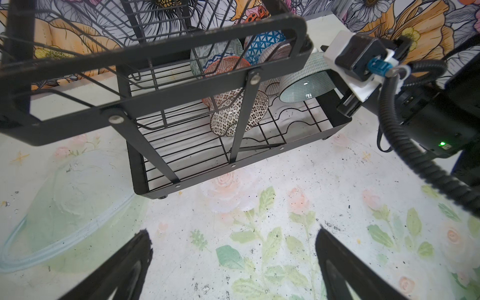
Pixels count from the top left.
Report the distance the rack at pixel (140, 166) lies ahead of the fingertips along the gripper's heading.
Options: 10.2 centimeters | 19.0 centimeters | 35.6 centimeters
Answer: 19.0 centimeters
Side offset from my fingertips to the rack at pixel (140, 166)?
Options: 16.2 centimeters left | 16.2 centimeters right
Answer: 16.2 centimeters left
